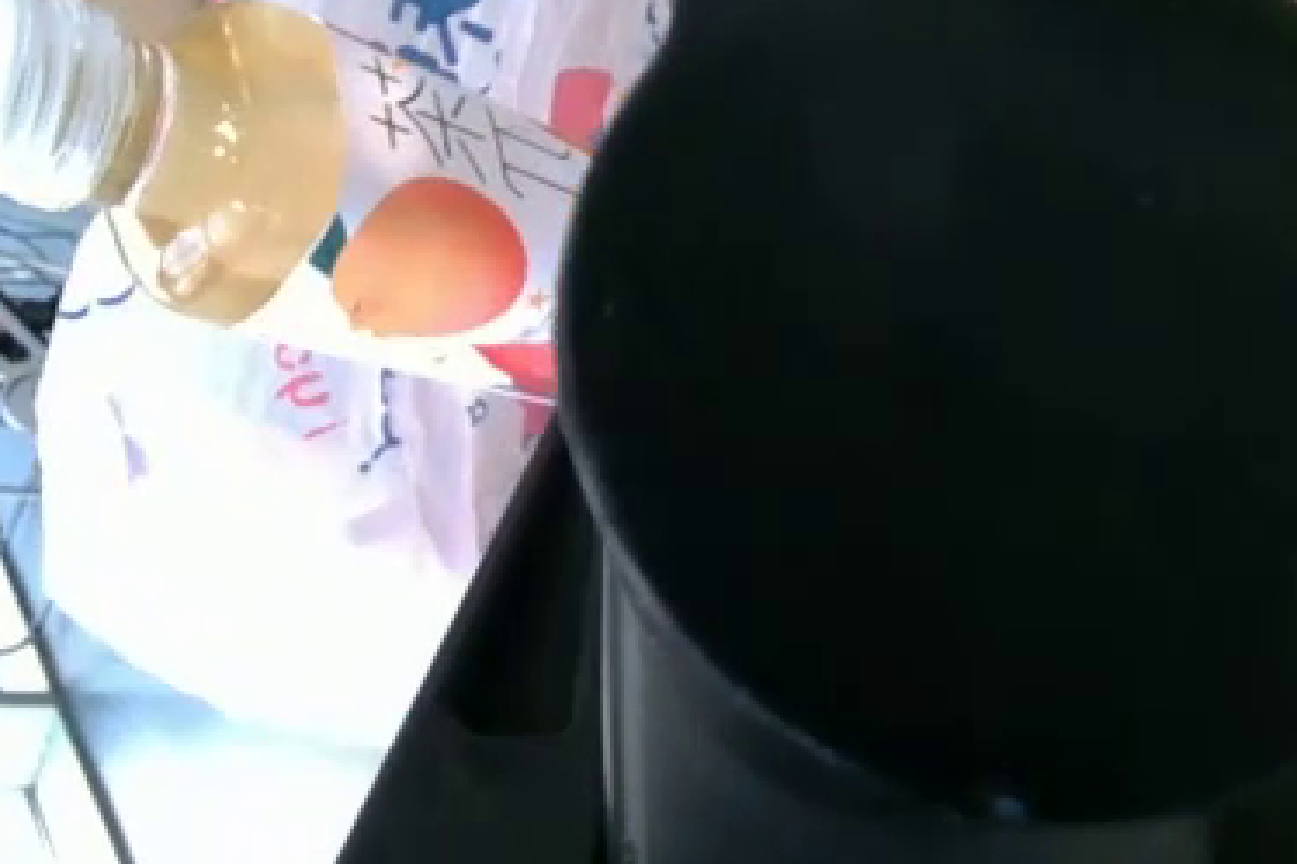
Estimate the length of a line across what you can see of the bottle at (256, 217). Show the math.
True span ≈ 6.6 cm
Endpoints: (225, 325), (315, 23)
Span in pixels = √((315 - 225)² + (325 - 23)²) = 315 px
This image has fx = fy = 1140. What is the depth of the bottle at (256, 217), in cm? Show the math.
Depth = focal length · true span / span in pixels = 1140 · 6.6 / 315 = 23.9 cm
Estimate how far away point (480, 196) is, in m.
0.251
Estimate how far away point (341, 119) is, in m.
0.232
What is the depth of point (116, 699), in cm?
253.7
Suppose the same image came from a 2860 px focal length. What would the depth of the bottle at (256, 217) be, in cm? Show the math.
Depth = focal length · true span / span in pixels = 2860 · 6.6 / 315 = 59.9 cm
